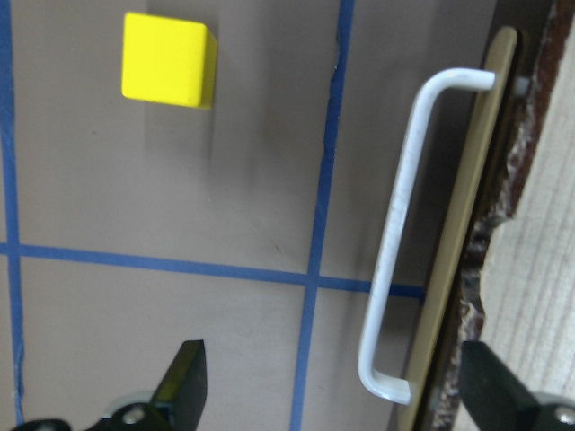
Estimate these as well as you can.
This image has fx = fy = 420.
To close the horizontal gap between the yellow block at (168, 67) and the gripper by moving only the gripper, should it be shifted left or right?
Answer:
Left.
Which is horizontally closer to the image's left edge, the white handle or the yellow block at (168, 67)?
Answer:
The yellow block.
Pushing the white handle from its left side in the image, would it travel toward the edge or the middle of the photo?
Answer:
The edge.
